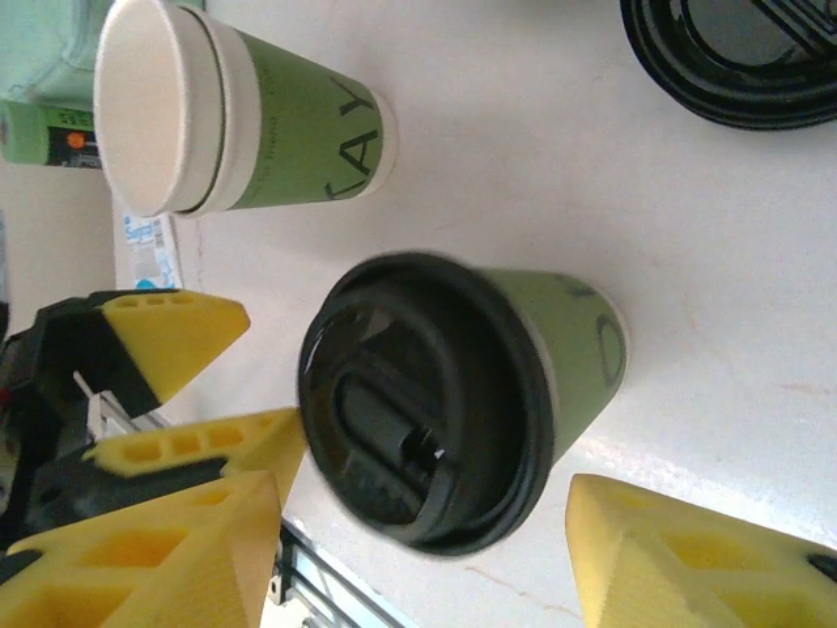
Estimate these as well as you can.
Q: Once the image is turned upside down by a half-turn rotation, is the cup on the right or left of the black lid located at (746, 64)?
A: right
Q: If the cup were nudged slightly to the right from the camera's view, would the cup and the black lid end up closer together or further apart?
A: closer together
